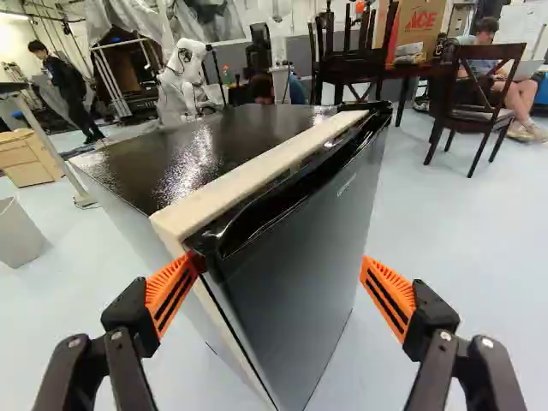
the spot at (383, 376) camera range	67.0 cm
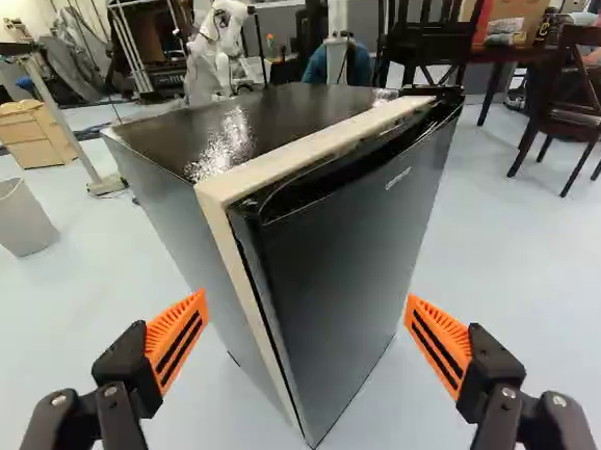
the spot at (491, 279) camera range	107.3 cm
